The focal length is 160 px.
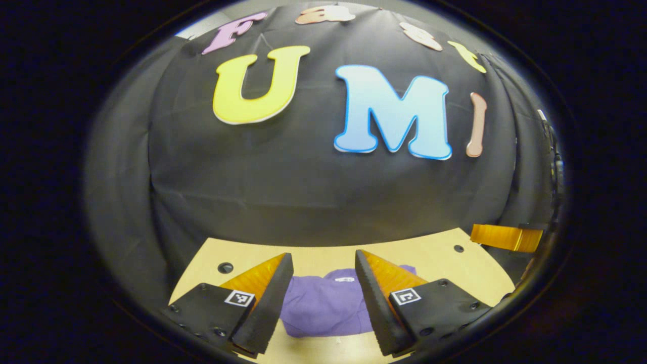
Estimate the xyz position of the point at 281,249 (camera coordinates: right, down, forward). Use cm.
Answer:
(-15.4, 27.4, 55.4)

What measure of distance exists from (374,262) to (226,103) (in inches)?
25.57

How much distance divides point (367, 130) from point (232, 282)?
49.8 centimetres

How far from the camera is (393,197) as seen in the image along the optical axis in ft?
1.727

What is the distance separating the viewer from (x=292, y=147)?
48.4 cm

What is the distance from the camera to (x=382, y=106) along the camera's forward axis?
424 mm

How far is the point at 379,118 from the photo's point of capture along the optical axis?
1.430ft

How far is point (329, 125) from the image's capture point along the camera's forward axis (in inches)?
18.25

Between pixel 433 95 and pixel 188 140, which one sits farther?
pixel 188 140

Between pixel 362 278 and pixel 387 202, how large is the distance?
47.5 centimetres

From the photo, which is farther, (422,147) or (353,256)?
(353,256)

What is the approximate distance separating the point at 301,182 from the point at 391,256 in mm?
459

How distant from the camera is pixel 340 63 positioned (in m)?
0.394

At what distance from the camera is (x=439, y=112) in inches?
15.79

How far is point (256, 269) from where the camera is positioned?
9.9cm

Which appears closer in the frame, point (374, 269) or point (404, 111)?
point (374, 269)

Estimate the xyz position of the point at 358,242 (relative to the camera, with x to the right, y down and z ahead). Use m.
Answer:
(0.142, 0.258, 0.598)

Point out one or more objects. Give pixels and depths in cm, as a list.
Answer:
- purple garment (323, 308): 31.7 cm
- desk (434, 258): 46.8 cm
